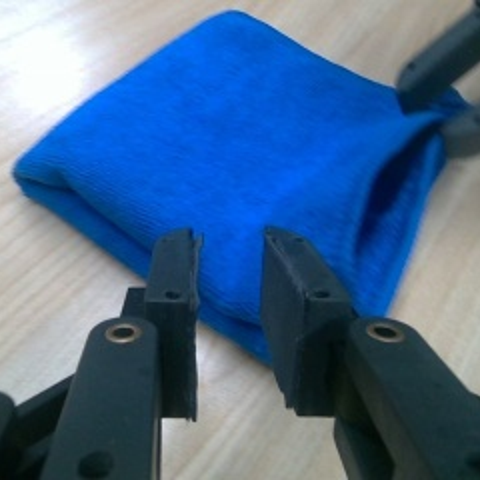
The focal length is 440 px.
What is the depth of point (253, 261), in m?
0.14
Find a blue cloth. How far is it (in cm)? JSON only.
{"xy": [241, 139], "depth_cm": 18.7}
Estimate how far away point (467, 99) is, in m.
0.23
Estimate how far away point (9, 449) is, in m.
0.06
